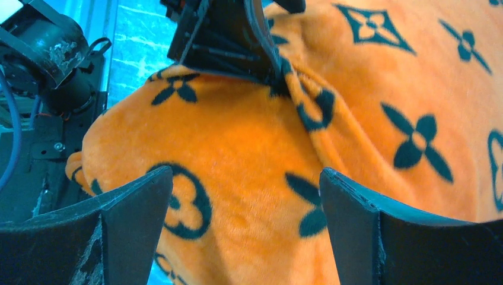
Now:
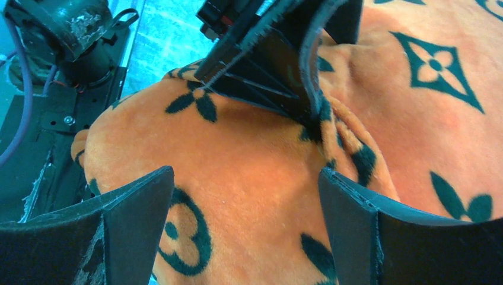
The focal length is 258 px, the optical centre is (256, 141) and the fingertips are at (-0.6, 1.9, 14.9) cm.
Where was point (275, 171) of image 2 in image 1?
[253, 128]
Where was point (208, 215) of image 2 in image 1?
[203, 178]
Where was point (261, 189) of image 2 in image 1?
[245, 144]
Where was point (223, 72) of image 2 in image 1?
[190, 43]
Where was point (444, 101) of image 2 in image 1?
[382, 50]
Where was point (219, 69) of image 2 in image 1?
[186, 41]
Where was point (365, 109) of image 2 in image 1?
[321, 66]
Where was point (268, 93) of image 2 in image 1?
[234, 60]
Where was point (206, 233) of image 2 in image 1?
[205, 194]
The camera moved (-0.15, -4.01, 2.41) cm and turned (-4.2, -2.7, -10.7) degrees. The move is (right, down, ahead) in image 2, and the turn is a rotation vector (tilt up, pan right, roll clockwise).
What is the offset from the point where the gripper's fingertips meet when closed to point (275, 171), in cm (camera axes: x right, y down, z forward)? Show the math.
In image 1: (253, 128)
Lens distortion: small
With the camera's turn undone = (253, 128) rotated by (4.2, 2.7, 10.7) degrees = (269, 110)
Shift in y = 110 - 171 = -61 px
Pixels from centre = 110 - 141 = -31 px
Depth = (focal length * move down - pixels from centre * move ahead) / shift = (258 * (-4.01) - (-31) * 2.41) / (-61) = (-1034.58 - (-74.71)) / (-61) = -959.87 / (-61) = 15.7 cm
Right of the camera = (x - centre x) * depth / focal length = (275 - 256) * 15.7 / 258 = 1.2 cm
Down from the camera = (y - centre y) * depth / focal length = (171 - 141) * 15.7 / 258 = 1.8 cm
From the fingertips = (right, down, depth) - fingertips = (1.2, 1.8, 15.7) - (-0.6, 1.9, 14.9) = (1.8, -0.1, 0.8) cm
Between the fingers? maybe
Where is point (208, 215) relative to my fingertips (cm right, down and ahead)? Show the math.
In image 1: (203, 178)
Lens distortion: small
With the camera's turn undone = (203, 178) rotated by (4.2, 2.7, 10.7) degrees = (212, 150)
Shift in y = 150 - 215 = -65 px
Pixels from centre = 150 - 141 = 9 px
Depth = (focal length * move down - pixels from centre * move ahead) / shift = (258 * (-4.01) - 9 * 2.41) / (-65) = (-1034.58 - 21.69) / (-65) = -1056.27 / (-65) = 16.3 cm
Right of the camera = (x - centre x) * depth / focal length = (208 - 256) * 16.3 / 258 = -3.0 cm
Down from the camera = (y - centre y) * depth / focal length = (215 - 141) * 16.3 / 258 = 4.7 cm
From the fingertips = (right, down, depth) - fingertips = (-3.0, 4.7, 16.3) - (-0.6, 1.9, 14.9) = (-2.4, 2.8, 1.4) cm
Between the fingers? no
